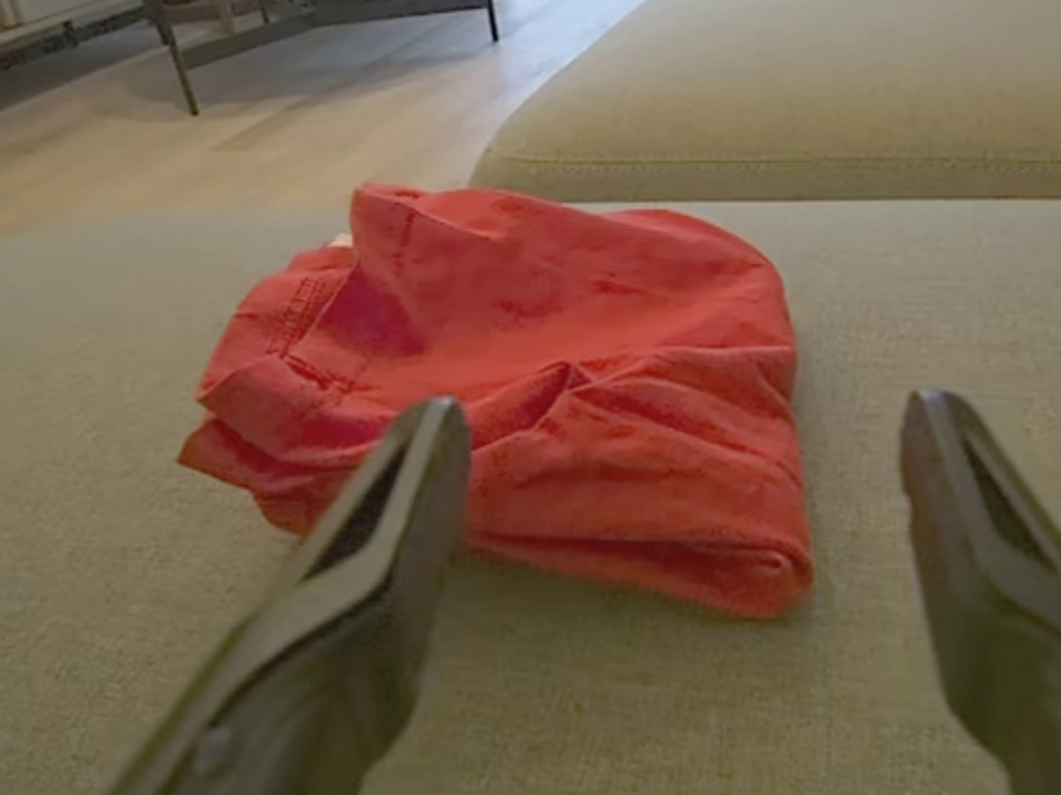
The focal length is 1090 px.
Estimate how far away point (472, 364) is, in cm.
30.7
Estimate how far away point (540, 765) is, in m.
0.249
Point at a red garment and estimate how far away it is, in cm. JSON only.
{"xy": [591, 320], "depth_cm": 33.3}
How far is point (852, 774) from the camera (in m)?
0.237
